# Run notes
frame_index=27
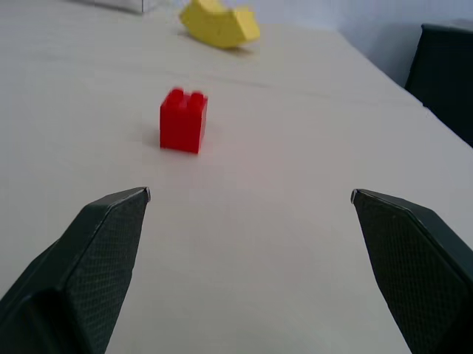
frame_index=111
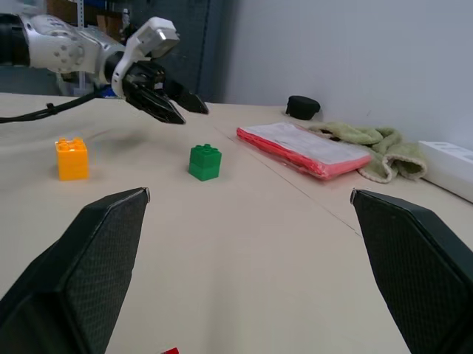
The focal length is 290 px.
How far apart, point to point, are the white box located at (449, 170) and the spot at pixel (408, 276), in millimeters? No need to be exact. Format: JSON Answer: {"answer_mm": 576}
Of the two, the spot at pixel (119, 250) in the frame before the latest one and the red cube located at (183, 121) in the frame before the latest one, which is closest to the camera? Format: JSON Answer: {"answer": "spot at pixel (119, 250) in the frame before the latest one"}
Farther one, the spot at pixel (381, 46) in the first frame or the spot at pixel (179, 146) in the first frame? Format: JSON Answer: {"answer": "spot at pixel (381, 46) in the first frame"}
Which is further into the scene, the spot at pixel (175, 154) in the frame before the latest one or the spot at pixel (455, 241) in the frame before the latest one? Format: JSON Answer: {"answer": "spot at pixel (175, 154) in the frame before the latest one"}
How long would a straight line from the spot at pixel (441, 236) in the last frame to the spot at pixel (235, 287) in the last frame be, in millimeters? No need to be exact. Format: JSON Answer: {"answer_mm": 187}
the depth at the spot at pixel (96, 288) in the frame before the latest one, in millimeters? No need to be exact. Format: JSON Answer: {"answer_mm": 64}
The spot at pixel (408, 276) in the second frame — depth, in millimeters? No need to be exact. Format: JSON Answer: {"answer_mm": 70}
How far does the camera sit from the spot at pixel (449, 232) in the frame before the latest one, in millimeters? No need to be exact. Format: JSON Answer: {"answer_mm": 65}
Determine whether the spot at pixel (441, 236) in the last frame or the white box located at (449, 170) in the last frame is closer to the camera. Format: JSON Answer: {"answer": "spot at pixel (441, 236) in the last frame"}
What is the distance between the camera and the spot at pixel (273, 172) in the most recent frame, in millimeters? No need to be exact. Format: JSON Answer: {"answer_mm": 451}
